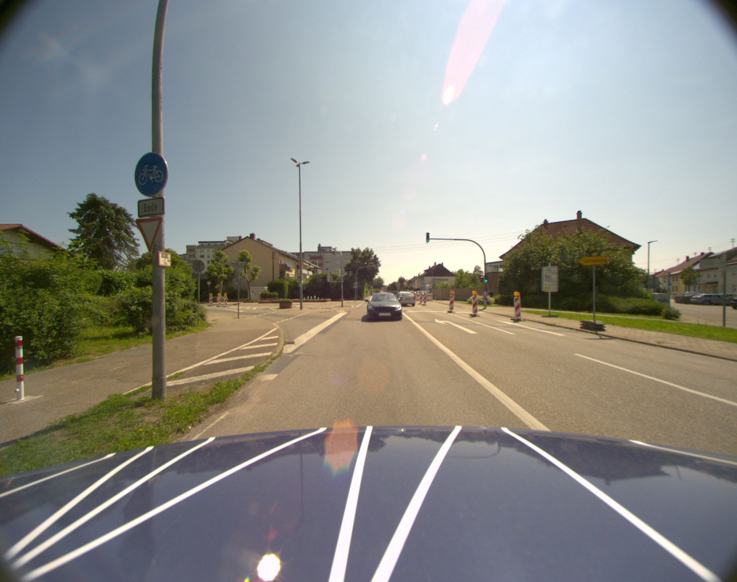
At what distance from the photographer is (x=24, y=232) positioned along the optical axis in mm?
23860

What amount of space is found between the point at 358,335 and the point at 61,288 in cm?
793

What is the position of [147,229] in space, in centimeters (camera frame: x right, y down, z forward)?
(-290, -80, 349)

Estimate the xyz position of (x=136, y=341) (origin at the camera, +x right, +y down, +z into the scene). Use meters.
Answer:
(-7.52, 1.64, 8.54)

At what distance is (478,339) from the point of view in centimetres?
892

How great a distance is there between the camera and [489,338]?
29.9 feet

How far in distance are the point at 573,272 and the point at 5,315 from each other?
3392cm

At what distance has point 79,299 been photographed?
21.4 ft

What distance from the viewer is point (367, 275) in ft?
169

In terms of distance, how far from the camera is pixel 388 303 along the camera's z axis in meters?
15.1

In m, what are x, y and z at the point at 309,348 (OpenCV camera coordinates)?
(-1.78, 1.77, 8.00)

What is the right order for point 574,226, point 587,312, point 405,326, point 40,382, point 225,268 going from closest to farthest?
point 40,382, point 405,326, point 587,312, point 574,226, point 225,268

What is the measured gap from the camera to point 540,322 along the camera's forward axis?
1404 cm

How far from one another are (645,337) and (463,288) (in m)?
32.8

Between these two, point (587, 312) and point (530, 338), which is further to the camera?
point (587, 312)

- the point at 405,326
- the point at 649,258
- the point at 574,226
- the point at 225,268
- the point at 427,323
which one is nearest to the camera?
the point at 405,326

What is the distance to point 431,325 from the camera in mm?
12621

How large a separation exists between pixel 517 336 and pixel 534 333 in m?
1.10

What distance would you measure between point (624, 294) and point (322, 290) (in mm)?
40266

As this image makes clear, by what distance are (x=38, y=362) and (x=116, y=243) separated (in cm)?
1822

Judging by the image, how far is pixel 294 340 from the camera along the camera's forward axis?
374 inches

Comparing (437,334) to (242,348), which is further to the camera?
(437,334)

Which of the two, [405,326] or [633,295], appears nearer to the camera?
[405,326]
